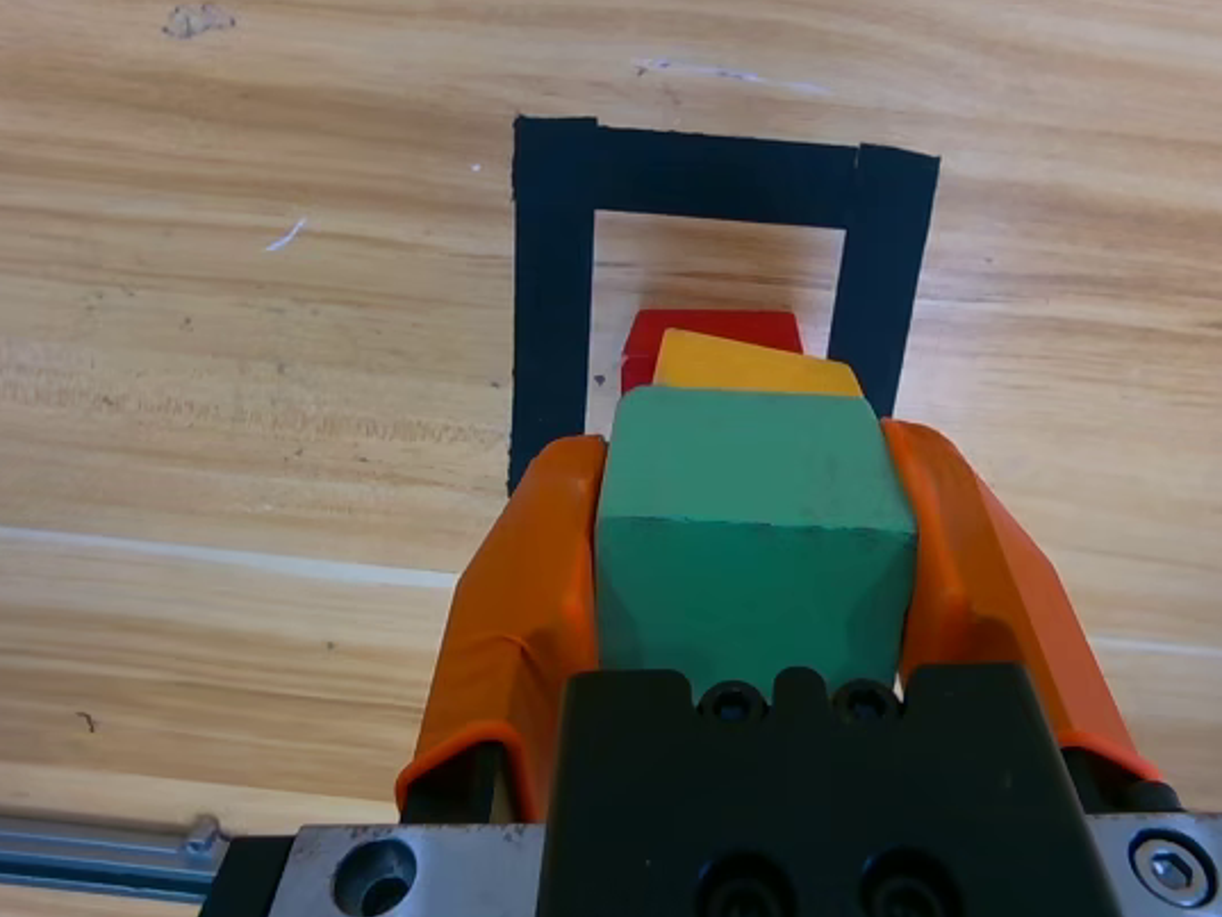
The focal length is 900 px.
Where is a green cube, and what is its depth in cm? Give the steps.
Position in the image: (754, 531)
Edges: (596, 537), (914, 552)
Apparent size = sqrt((914 - 596)**2 + (552 - 537)**2) = 318 px
Real size ~ 4.0 cm
Depth = focal length * real size / apparent size = 900 * 4.0 / 318 = 11.3 cm
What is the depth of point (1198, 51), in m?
0.203
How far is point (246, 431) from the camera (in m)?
0.249
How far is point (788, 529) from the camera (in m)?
0.111
